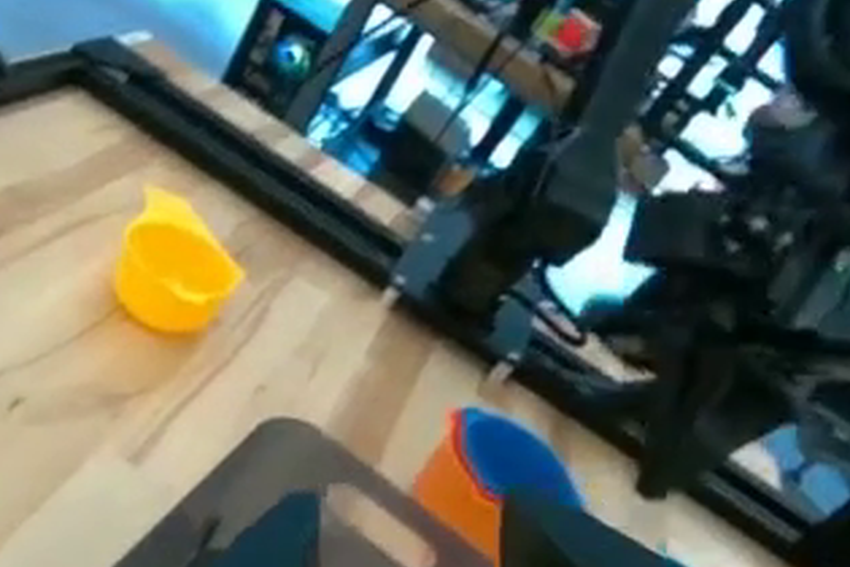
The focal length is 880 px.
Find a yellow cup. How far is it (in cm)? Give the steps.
Location: (179, 274)
Opposite edges: (126, 244), (227, 294)
Size in pixels = sqrt((227 - 126)^2 + (294 - 244)^2) = 113 px
Real size: about 6.9 cm
Depth = focal length * real size / size in pixels = 880 * 6.9 / 113 = 53.7 cm
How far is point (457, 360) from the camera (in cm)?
70.1
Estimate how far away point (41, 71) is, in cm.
67.3
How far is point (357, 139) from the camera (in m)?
2.93
